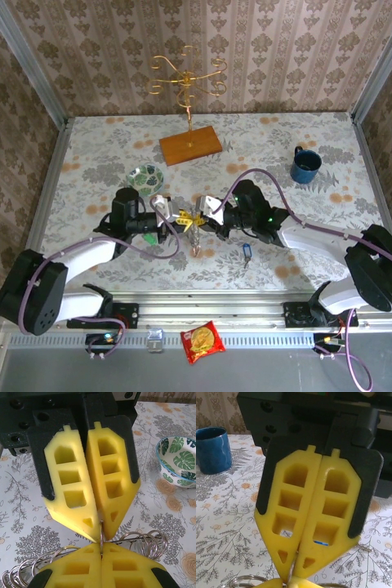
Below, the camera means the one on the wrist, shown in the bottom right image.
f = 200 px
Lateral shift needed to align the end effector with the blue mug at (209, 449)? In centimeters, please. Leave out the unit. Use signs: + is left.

+15.9

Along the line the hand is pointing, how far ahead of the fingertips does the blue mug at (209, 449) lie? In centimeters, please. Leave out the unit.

37.4

